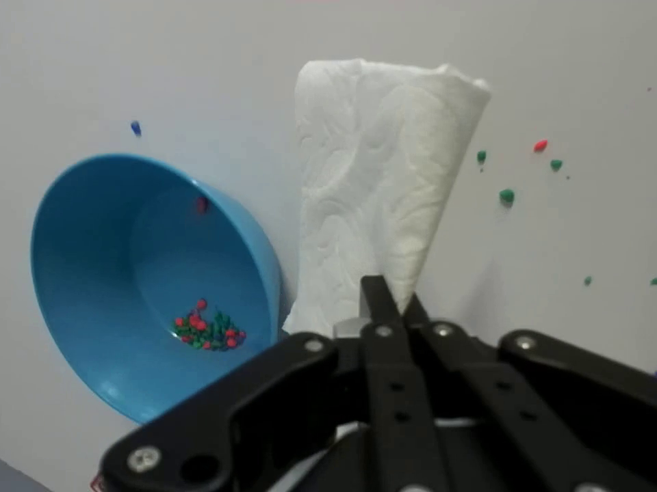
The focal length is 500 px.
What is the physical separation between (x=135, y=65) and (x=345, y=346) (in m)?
0.27

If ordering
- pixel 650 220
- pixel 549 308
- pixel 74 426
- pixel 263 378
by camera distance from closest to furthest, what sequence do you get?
pixel 263 378, pixel 650 220, pixel 549 308, pixel 74 426

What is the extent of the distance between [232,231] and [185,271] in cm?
5.2

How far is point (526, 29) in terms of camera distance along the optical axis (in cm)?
23.8

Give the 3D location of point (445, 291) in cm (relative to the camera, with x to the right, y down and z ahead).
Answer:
(6.6, 2.6, 28.9)

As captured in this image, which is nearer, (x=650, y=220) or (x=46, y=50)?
(x=650, y=220)

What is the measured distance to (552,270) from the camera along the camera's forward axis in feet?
0.87

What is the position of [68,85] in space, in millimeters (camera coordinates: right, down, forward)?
(-183, -113, 344)

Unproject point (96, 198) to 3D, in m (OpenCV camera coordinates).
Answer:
(-0.145, -0.030, 0.304)

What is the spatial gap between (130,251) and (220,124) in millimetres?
118

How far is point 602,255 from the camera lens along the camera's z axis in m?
0.25

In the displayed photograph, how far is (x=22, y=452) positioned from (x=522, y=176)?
538 mm

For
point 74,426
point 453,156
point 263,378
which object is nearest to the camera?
point 263,378

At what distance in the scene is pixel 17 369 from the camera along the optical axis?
46.1 centimetres

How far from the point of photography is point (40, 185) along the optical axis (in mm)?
382

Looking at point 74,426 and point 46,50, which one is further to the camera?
point 74,426

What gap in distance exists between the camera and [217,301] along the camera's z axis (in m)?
0.34

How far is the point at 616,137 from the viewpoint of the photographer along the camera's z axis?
23.8cm

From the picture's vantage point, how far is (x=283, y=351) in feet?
0.38

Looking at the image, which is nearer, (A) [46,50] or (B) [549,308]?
(B) [549,308]

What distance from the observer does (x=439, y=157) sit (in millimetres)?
145

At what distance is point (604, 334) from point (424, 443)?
0.729 feet

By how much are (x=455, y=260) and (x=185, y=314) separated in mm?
192
